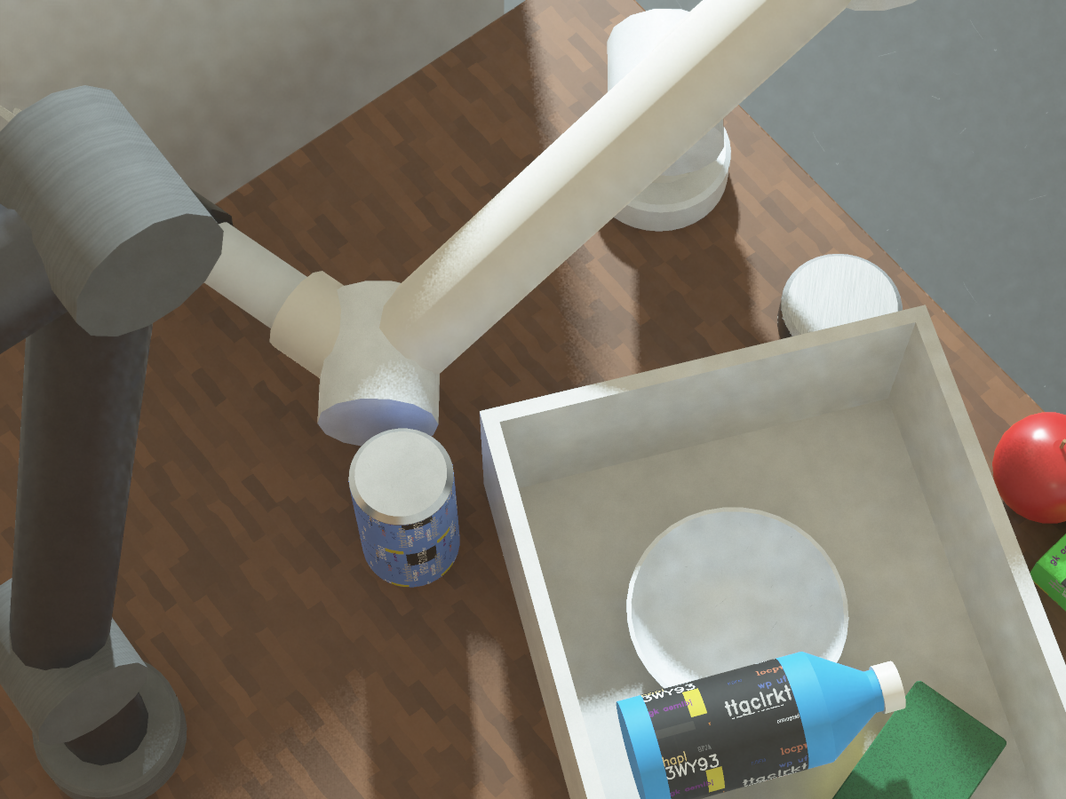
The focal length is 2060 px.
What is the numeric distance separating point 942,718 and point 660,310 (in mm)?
358

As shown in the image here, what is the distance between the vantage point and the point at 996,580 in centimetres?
129.9

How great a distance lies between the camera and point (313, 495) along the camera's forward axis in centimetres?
141.6

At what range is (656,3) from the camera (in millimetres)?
2541

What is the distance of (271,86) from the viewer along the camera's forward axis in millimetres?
1696

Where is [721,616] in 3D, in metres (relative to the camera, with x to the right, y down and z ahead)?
(0.126, 0.145, 1.371)

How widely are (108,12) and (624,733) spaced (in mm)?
642

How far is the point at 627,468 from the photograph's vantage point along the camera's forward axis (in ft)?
4.664

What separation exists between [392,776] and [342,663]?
84 mm

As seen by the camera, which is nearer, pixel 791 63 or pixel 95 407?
pixel 95 407

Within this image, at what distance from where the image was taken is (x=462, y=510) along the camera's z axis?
1412 millimetres

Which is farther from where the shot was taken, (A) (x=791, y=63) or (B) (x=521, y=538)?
(A) (x=791, y=63)

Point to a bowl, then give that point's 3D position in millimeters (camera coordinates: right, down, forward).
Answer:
[733,596], at (134, 132, 1378)

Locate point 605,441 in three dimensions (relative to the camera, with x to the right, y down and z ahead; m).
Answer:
(0.049, 0.028, 1.381)

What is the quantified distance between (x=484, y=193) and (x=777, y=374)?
290mm

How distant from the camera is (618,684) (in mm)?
1356

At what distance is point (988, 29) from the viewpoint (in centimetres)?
252.3

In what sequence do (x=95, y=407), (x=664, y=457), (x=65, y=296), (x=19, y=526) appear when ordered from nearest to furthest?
(x=65, y=296) → (x=95, y=407) → (x=19, y=526) → (x=664, y=457)
